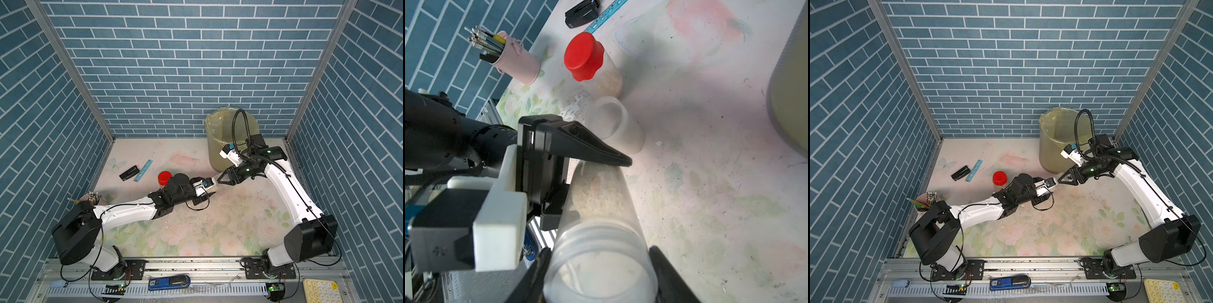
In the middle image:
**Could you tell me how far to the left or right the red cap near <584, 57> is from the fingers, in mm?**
Left 23 mm

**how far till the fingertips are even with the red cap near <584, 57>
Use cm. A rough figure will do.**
26 cm

